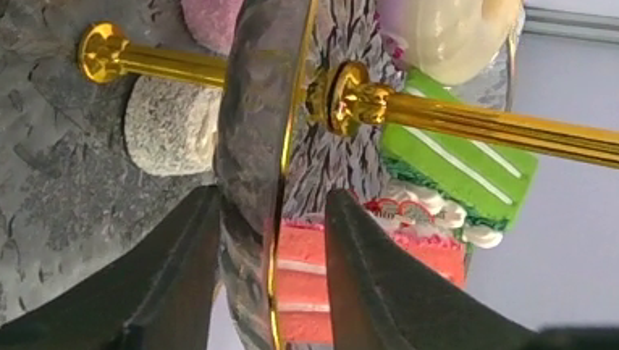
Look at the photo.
> Check which of the surface at (254, 325) and the surface at (408, 228) is farther from the camera.
The surface at (408, 228).
> For my depth test, please say which of the surface at (348, 202) and the surface at (133, 308) is the farther object.
The surface at (348, 202).
> distance from the surface at (143, 55) to the surface at (155, 25) (m)?
About 0.039 m.
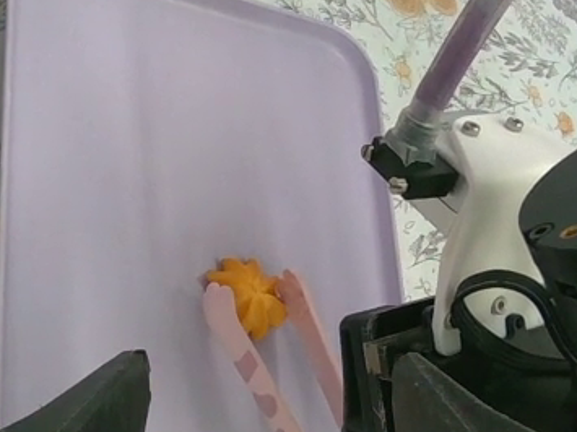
> Check which of the surface at (475, 302) and the surface at (195, 101) is farther from the camera.
The surface at (195, 101).
> For my depth test, please say which of the surface at (342, 38) and the surface at (147, 179) is the farther object.
The surface at (342, 38).
> distance from the surface at (147, 179) to the surface at (475, 302) (m)?
About 0.200 m.
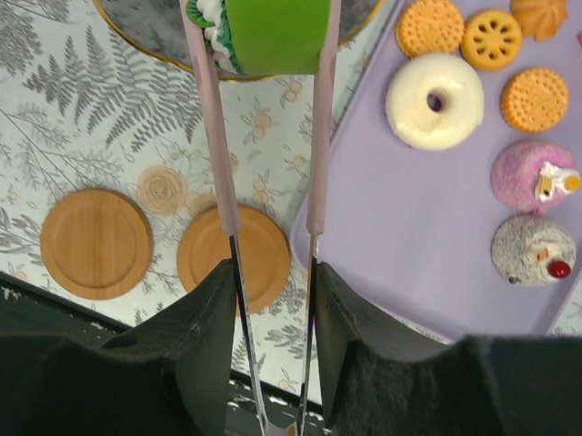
> distance from the surface at (486, 296) to the surface at (33, 228) (m)?
About 0.372 m.
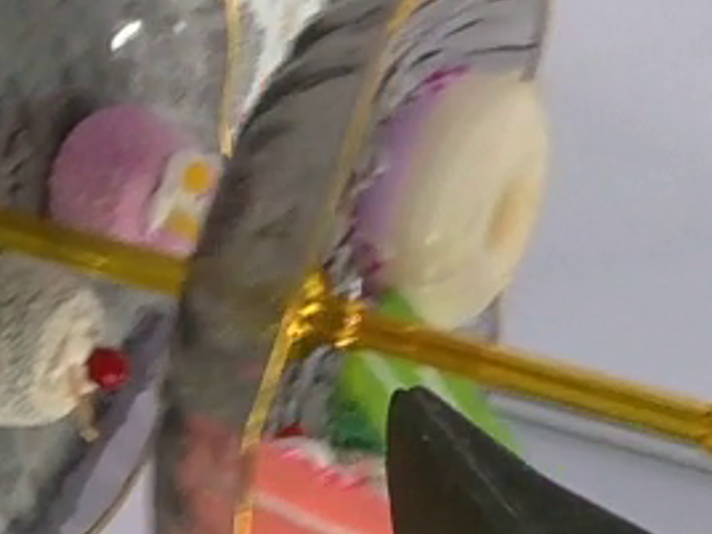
> distance from the surface at (381, 375) to the surface at (344, 322) (m)?
About 0.018 m.
